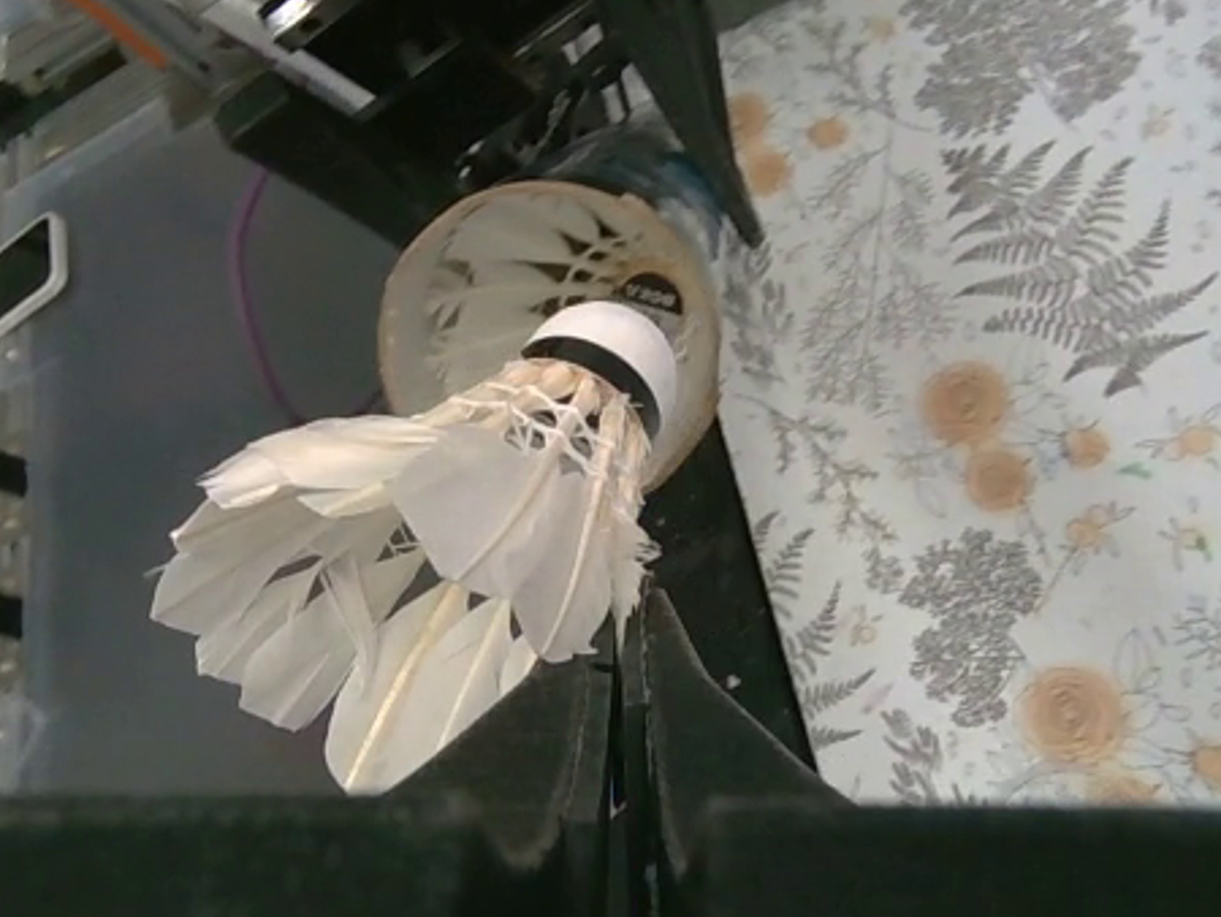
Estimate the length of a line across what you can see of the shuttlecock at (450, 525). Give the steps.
Actual size ≈ 8.2 cm
Edge pixels: (226, 680), (673, 373)
Size in pixels = √((673 - 226)² + (680 - 373)²) = 542 px
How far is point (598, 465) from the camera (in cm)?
14.6
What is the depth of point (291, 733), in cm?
60.0
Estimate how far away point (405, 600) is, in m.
0.149
